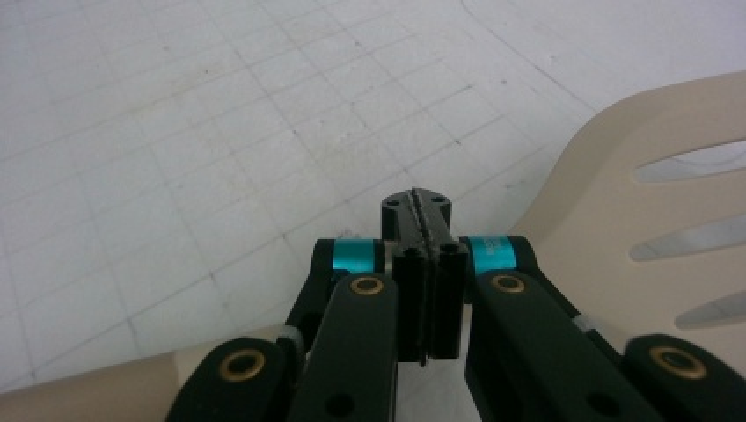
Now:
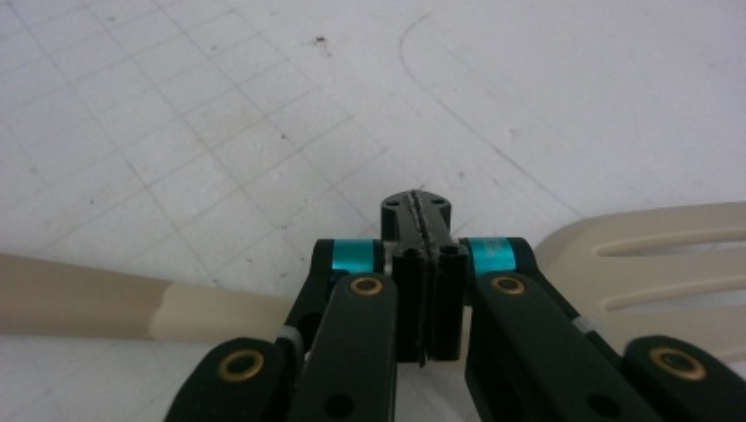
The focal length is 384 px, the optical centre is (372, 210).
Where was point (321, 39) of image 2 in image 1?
out of view
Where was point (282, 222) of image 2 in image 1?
[350, 99]
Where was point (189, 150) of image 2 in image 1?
[281, 46]
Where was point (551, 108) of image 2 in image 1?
[592, 43]
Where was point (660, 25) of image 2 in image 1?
out of view
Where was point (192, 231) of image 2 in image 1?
[279, 98]
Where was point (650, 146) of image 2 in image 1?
[684, 78]
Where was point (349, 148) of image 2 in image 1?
[410, 56]
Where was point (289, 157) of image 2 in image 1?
[360, 58]
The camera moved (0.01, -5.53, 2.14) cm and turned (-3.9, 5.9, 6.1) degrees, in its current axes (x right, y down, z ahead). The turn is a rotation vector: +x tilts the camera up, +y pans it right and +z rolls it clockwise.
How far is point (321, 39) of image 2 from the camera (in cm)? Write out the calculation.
In image 1: out of view, so can't triangulate
Depth by eye ≈ 16.3 cm
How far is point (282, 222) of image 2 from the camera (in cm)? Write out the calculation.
In image 1: (350, 99)
Lens distortion: small
Corrected for the turn = (350, 99) rotated by (3.9, -5.9, -6.1) degrees = (295, 74)
Disparity in y = 74 − 222 = -148 px
Pixels from centre = 74 − 210 = -136 px
Depth = (focal length × move down − pixels from centre × move ahead) ÷ disparity = (384 × (-5.53) − (-136) × 2.14) ÷ (-148) = (-2123.52 − (-291.04)) ÷ (-148) = -1832.48 ÷ (-148) = 12.4 cm
